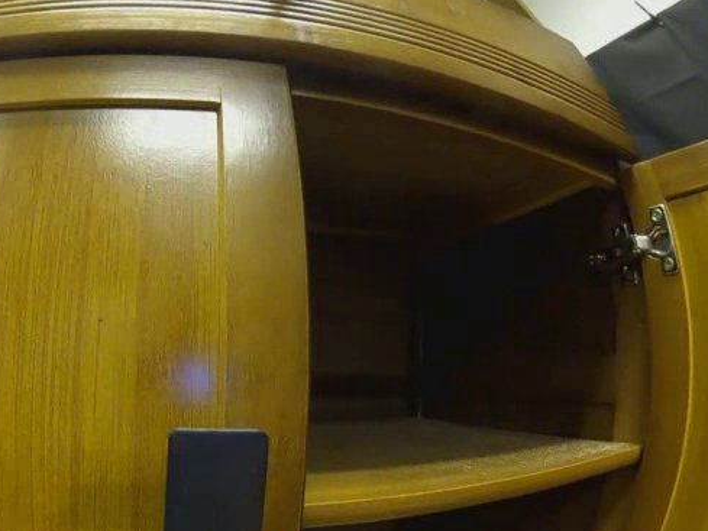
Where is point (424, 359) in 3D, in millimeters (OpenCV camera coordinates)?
(92, 124, 560)

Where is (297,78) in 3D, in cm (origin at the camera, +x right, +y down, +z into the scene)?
(-1.9, -10.5, 21.5)

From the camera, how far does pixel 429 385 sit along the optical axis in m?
0.54

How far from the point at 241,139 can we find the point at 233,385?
10.6 cm

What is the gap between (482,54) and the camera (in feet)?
0.83

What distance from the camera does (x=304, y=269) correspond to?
6.57 inches

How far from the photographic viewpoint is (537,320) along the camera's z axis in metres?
0.39

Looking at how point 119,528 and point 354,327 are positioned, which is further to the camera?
point 354,327

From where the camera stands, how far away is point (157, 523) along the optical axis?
0.12 meters

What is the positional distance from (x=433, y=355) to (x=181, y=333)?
44.0 cm

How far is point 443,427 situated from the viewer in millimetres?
427

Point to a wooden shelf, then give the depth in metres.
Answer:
(456,462), 0.256 metres

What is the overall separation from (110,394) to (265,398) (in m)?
0.05

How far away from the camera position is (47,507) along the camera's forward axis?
0.11 metres

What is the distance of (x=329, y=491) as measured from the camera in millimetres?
183

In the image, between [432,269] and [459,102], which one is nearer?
[459,102]

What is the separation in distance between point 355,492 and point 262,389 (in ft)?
0.27

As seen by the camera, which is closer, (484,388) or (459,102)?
(459,102)
